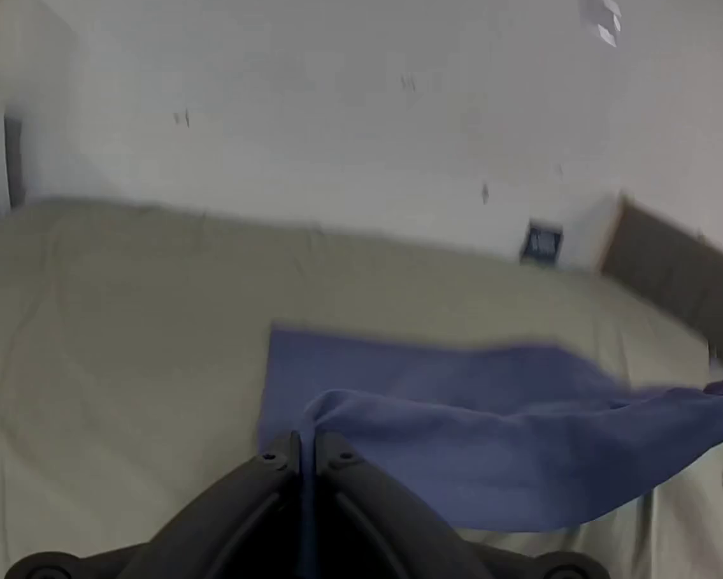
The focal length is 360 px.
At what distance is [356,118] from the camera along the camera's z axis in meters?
0.992

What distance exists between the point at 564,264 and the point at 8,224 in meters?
1.858

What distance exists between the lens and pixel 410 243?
109.3cm

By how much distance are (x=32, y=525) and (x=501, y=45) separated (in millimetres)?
1444

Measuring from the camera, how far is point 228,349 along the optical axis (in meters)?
0.469

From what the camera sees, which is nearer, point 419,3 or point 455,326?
point 455,326

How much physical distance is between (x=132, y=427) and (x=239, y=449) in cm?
11.7

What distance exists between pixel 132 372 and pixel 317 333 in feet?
0.904

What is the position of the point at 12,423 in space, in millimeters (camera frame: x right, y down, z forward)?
(-365, 152, 244)

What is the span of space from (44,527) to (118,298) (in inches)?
15.39

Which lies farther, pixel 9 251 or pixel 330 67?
pixel 330 67

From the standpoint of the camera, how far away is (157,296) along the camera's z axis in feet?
1.742

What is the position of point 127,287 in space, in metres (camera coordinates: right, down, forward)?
(-0.396, -0.001, 0.529)

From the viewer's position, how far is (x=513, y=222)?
122.9 centimetres

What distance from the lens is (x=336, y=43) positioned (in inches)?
34.63

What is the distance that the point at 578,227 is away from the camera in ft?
4.194

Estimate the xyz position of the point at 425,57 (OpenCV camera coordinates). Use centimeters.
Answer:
(21.3, -68.3, 93.3)

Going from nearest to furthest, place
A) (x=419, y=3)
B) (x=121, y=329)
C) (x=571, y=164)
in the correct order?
(x=121, y=329) < (x=419, y=3) < (x=571, y=164)

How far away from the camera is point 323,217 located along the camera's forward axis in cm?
111.6

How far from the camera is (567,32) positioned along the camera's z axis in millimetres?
930

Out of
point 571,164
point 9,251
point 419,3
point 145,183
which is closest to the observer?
point 9,251

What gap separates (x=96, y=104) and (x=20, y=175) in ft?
1.419

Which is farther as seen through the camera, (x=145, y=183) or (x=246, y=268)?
(x=145, y=183)
